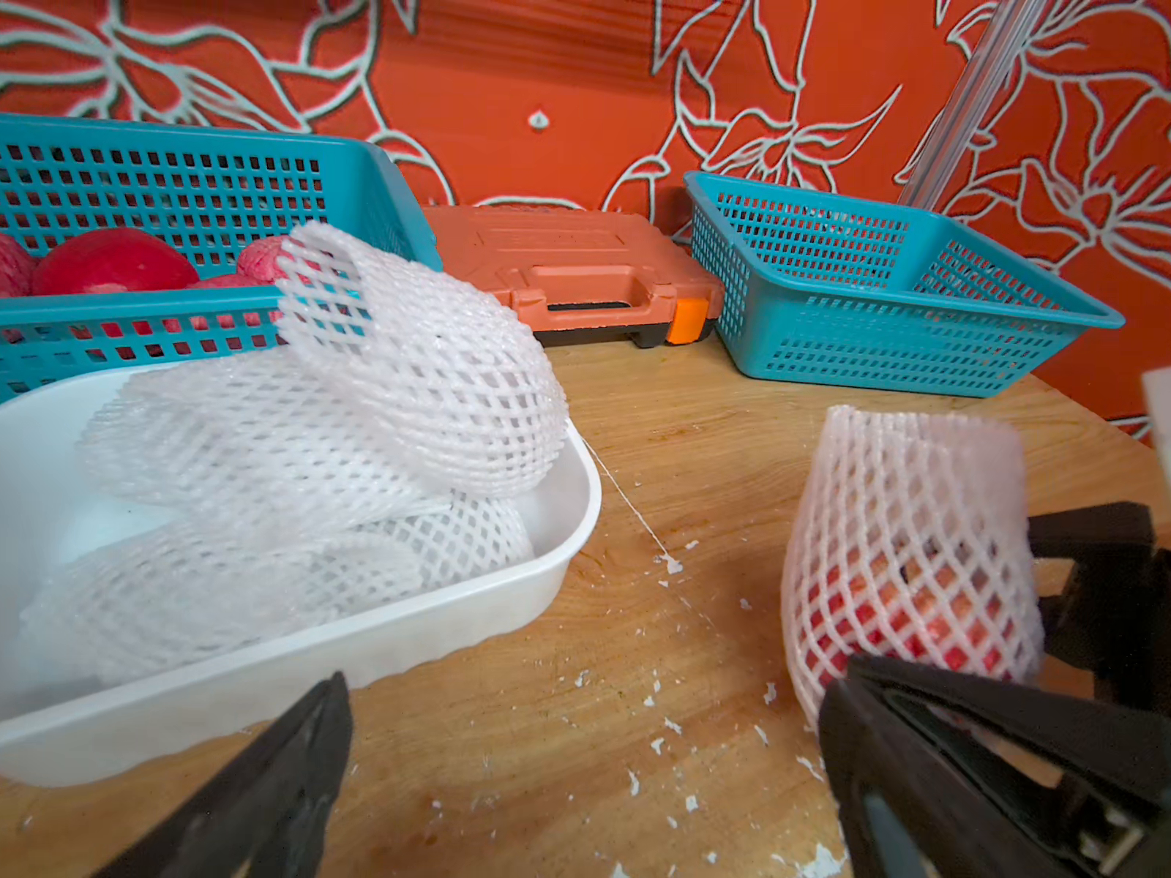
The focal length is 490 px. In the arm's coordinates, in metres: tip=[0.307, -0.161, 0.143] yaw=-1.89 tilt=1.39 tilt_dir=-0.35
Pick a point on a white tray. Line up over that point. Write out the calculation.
White tray: pixel (17, 516)
Where the gripper would land: below the picture
Offset right in the picture ≈ -0.226 m
Offset up in the picture ≈ 0.096 m
Picture right, in the arm's axes = (cos(yaw), sin(yaw)) = (cos(-1.89), sin(-1.89)) = (-0.314, -0.949)
Picture up, in the arm's axes = (-sin(yaw), cos(yaw)) = (0.949, -0.314)
Move = offset right * picture right + offset up * picture up = -0.226 * (-0.314, -0.949) + 0.096 * (0.949, -0.314) = (0.162, 0.184) m
New position = tip + move = (0.307, -0.161) + (0.162, 0.184) = (0.469, 0.023) m
Distance to move = sqrt(0.162^2 + 0.184^2) = 0.245 m
Lined up before the move (within 0.02 m)? 0.245 >= 0.02, so no
